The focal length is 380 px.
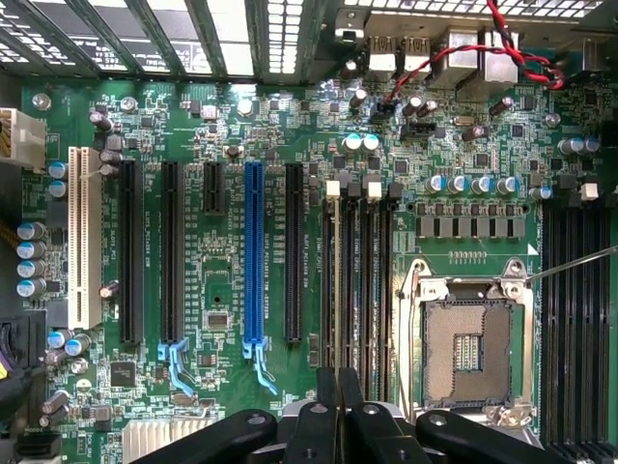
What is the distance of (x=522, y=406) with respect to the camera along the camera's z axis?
0.693 feet

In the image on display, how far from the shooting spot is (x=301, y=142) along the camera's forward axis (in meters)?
0.20

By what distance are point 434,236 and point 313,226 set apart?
65 millimetres

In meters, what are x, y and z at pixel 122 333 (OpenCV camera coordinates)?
(-0.093, 0.049, 0.188)

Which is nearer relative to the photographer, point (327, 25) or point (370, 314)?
point (327, 25)

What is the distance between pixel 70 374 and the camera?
0.629ft

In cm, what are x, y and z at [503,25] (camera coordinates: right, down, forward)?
(5.3, -5.7, 10.1)

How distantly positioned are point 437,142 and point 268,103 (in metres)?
0.09

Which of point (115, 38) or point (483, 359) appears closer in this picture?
point (115, 38)

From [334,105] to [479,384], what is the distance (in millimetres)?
172

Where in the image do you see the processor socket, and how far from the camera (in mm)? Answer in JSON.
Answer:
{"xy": [469, 348], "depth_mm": 209}

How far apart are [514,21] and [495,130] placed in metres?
0.06

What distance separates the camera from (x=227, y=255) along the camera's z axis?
0.20m

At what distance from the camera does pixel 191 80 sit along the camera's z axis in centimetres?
19.6

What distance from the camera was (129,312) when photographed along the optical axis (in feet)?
0.62

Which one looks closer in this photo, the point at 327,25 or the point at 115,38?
the point at 115,38

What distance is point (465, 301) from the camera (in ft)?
0.69

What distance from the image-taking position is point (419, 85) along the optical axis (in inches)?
8.11
